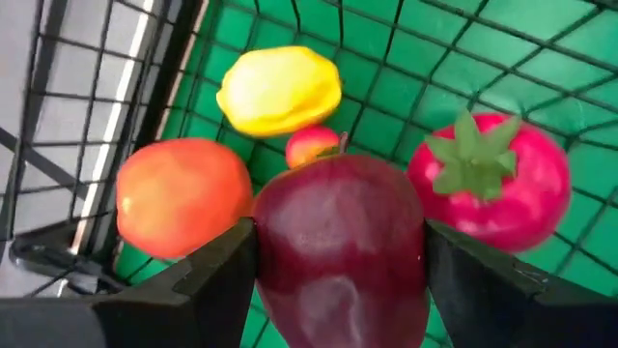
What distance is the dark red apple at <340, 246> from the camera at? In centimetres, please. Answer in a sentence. The distance between the lens and the dark red apple at <340, 246> is 8.8 cm.
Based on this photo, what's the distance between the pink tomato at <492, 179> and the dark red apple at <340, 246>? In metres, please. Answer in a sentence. The segment joining the pink tomato at <492, 179> and the dark red apple at <340, 246> has a length of 0.078 m.
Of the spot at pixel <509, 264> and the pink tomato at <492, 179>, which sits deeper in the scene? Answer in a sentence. From the camera's viewpoint, the farther of the spot at pixel <509, 264> and the pink tomato at <492, 179> is the pink tomato at <492, 179>.
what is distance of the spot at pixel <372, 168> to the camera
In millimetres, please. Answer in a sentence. From where the picture was taken, the spot at pixel <372, 168> is about 100 mm away.
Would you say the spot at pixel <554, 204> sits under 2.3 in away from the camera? No.
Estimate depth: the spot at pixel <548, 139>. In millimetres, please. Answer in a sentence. The depth of the spot at pixel <548, 139> is 132 mm.
